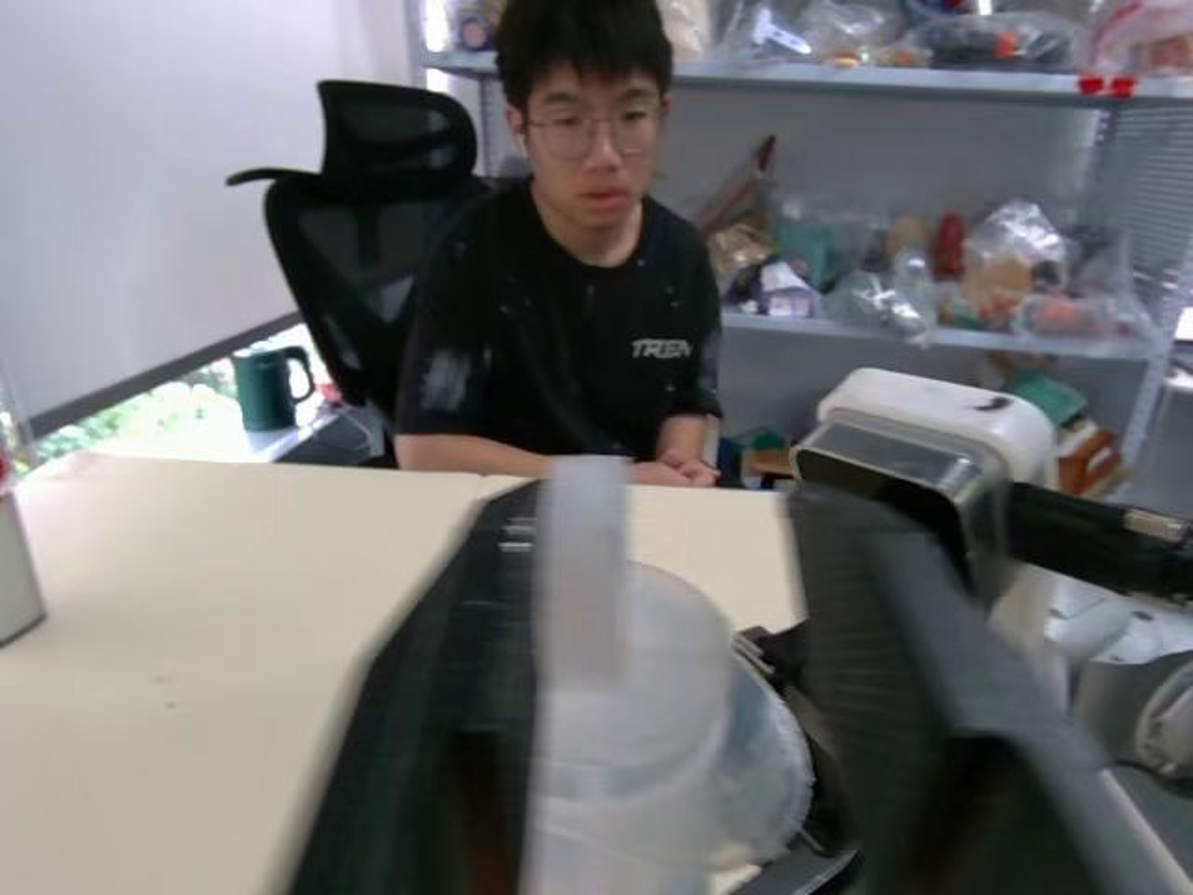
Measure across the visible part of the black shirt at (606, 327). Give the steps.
Real span ≈ 40.4 cm
Edges: (418, 302), (719, 343)
Span in pixels = √((719 - 418)² + (343 - 302)²) = 304 px
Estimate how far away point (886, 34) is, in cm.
125.7
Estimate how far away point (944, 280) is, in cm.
145.7
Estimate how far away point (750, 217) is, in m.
1.505
